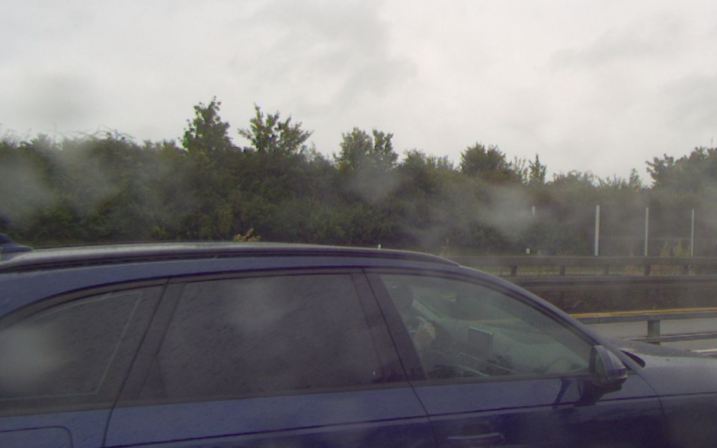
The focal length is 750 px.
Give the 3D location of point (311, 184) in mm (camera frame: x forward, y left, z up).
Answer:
(41962, 2539, 2094)

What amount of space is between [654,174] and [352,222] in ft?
101

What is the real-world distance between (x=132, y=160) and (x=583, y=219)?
27.0m

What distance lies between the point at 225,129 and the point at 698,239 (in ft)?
105

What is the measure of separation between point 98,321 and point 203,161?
3641 centimetres

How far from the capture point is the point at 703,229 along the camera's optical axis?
4980cm

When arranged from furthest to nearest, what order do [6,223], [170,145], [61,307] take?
[170,145], [6,223], [61,307]

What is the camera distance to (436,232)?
44447 millimetres

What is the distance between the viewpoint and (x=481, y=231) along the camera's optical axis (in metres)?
45.4

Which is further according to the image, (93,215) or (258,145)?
(258,145)

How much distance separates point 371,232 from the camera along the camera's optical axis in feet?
138

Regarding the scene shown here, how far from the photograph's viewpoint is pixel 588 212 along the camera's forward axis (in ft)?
153

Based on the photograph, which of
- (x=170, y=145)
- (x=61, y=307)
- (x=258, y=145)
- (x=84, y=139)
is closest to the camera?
(x=61, y=307)

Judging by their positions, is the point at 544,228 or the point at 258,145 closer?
the point at 258,145

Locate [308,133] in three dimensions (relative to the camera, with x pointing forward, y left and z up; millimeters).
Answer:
(42307, 2756, 4842)

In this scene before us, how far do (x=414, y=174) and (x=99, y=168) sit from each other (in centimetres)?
1814

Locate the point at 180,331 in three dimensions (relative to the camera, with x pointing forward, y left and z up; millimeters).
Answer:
(2437, 563, -328)

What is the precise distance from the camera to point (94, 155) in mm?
37565

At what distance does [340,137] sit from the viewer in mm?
43734

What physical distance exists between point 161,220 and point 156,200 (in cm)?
128

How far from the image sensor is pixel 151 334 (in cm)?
242

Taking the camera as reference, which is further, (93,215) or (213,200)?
(213,200)

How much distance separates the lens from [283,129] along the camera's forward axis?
42518mm
